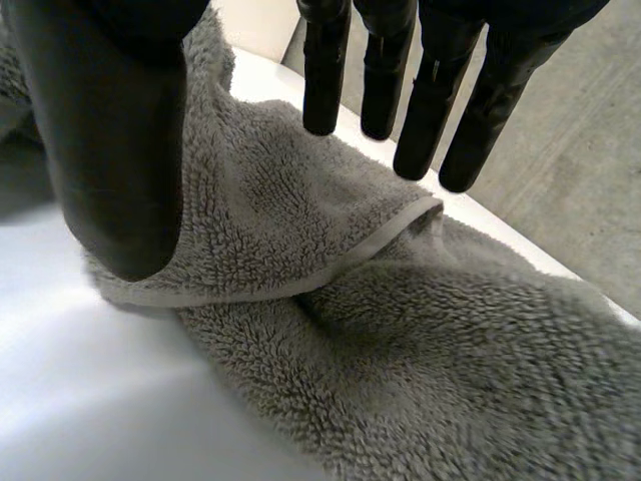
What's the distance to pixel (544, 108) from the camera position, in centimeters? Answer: roughly 56.1 centimeters
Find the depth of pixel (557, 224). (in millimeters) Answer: roughly 562 millimeters
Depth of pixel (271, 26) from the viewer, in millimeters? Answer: roughly 794 millimeters
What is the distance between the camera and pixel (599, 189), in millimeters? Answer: roughly 527 millimeters
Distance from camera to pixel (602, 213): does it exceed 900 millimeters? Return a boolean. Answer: false
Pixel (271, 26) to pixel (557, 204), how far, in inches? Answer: roughly 24.6 inches
